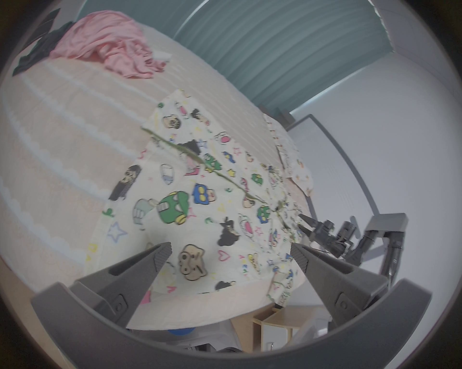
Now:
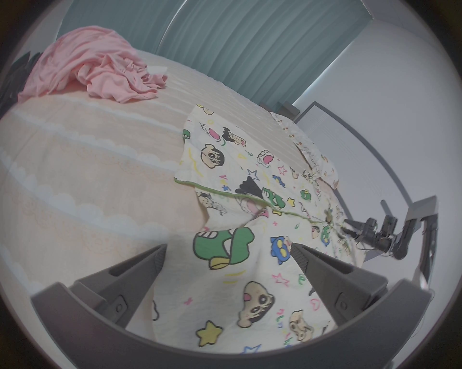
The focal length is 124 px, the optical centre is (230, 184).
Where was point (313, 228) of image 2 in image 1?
[247, 198]
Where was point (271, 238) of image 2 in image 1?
[196, 184]
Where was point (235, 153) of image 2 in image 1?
[193, 126]
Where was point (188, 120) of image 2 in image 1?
[167, 97]
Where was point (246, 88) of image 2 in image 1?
[250, 88]
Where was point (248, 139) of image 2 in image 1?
[213, 121]
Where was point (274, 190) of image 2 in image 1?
[217, 158]
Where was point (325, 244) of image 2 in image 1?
[261, 222]
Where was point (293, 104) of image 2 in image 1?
[290, 112]
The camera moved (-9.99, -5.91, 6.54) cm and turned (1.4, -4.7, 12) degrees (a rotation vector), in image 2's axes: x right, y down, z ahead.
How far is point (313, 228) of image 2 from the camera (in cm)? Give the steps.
Match in image 1: (247, 198)
Lens distortion: too large to triangulate
Depth by eye ~ 22.0 cm
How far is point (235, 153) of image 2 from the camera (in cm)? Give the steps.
Match in image 1: (193, 126)
Lens distortion: too large to triangulate
Depth by eye ~ 22.1 cm
